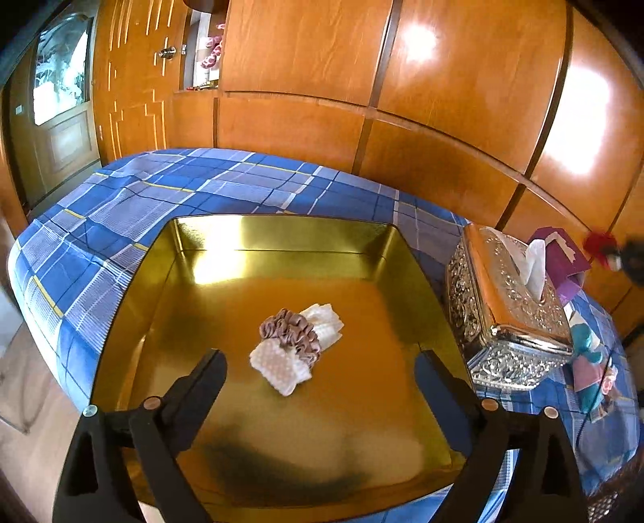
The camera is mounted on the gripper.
depth reading for the gold tray located at (x=201, y=250): 281 millimeters.
depth to the brown scrunchie located at (x=299, y=346): 174 millimeters.
point-to-point distance the ornate silver tissue box located at (x=507, y=309)–the gold tray located at (x=201, y=250): 327 millimeters.
distance camera to pixel (x=439, y=270): 321 millimeters.
the ornate silver tissue box located at (x=507, y=309) observed depth: 152 millimeters.
farther from lens, pixel (x=181, y=112) or pixel (x=469, y=305): Pixel (x=181, y=112).
